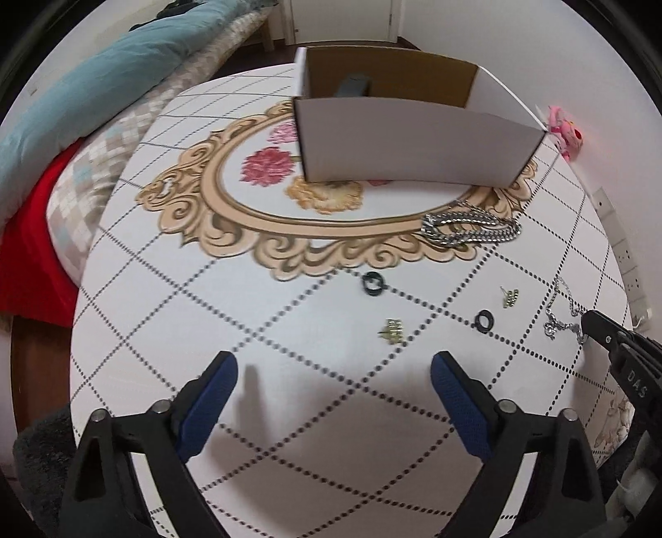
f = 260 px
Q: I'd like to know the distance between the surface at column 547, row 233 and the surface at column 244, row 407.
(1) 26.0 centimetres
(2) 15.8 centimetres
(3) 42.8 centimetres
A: 1
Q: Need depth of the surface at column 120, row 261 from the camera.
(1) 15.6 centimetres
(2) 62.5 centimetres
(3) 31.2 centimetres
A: 1
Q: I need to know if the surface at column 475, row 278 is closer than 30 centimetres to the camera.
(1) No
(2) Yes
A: 2
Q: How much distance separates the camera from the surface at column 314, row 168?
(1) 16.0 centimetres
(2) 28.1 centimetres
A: 1
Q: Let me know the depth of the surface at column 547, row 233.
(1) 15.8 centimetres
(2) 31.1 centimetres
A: 1
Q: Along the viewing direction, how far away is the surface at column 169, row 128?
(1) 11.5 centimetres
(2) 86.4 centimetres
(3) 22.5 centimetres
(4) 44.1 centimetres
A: 3
